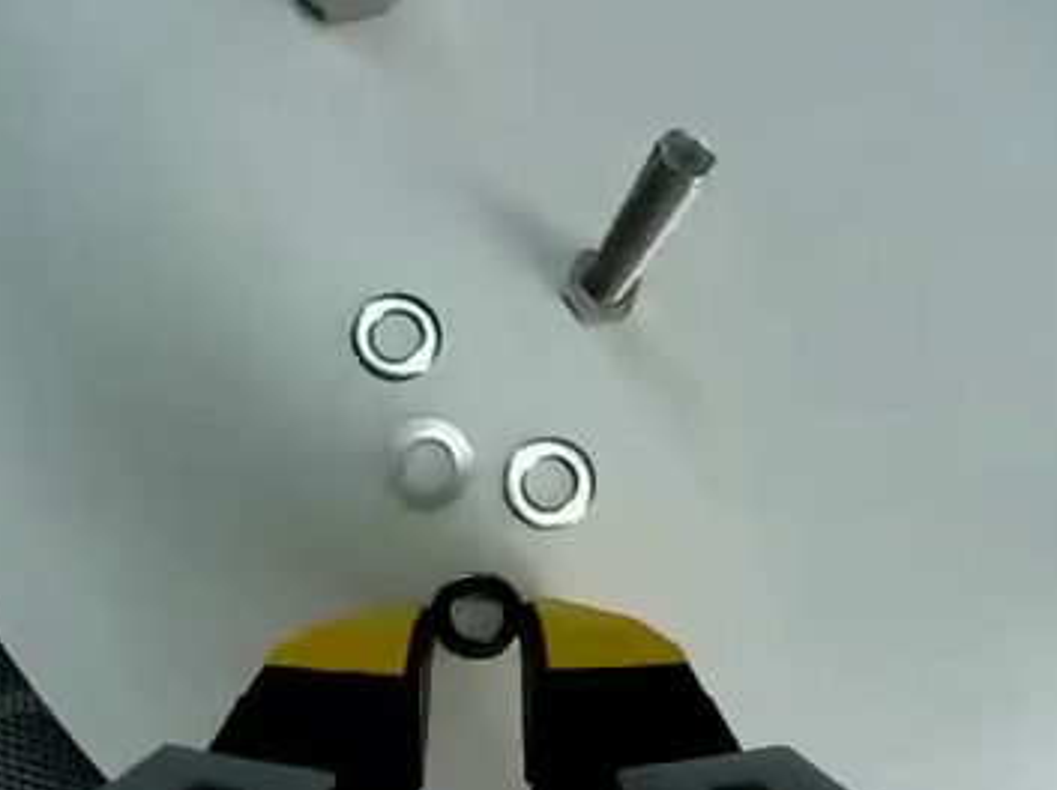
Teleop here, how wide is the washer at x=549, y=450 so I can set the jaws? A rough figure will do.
Best guess: 2 cm.
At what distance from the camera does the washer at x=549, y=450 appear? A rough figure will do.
Around 13 cm.
